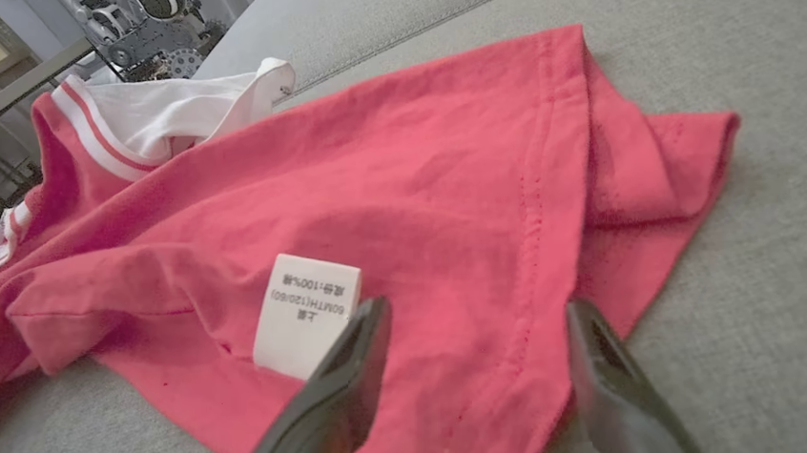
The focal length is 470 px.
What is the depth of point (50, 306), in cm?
16.0
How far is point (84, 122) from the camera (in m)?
0.224
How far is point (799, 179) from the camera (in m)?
0.115
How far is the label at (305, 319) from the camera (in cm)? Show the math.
Real span ≈ 3.1 cm
Edges: (291, 377), (321, 261)
Span in the image = √((321 - 291)² + (377 - 261)²) = 120 px
Depth = focal length × real span / span in the image = 470 × 3.1 / 120 = 12.1 cm
